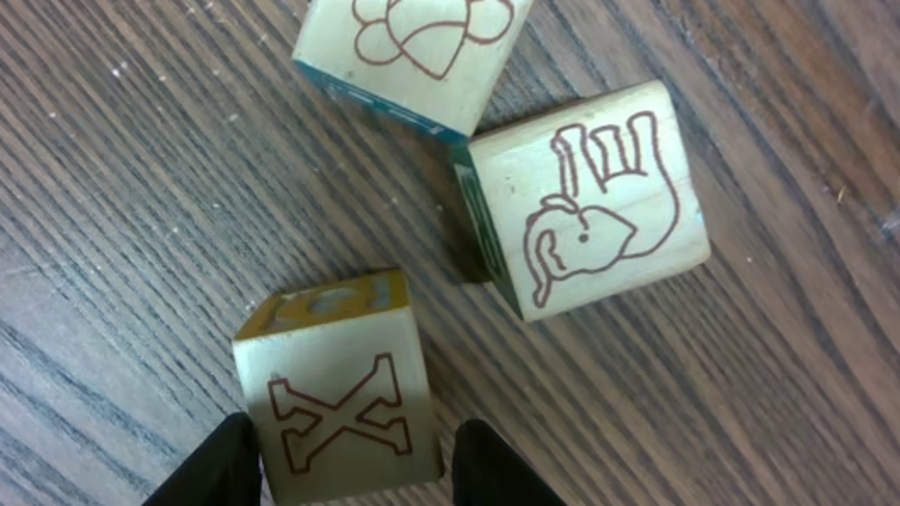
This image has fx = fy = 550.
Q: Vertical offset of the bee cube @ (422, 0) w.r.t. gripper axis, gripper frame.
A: 7.0cm up.
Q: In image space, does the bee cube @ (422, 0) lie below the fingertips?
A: No.
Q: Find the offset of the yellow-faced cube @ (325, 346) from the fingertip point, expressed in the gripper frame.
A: 0.7cm to the left; 1.9cm up; 0.2cm forward.
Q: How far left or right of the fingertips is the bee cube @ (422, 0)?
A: 0.8cm to the right.
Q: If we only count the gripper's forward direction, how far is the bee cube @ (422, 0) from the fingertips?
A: 1.4cm.
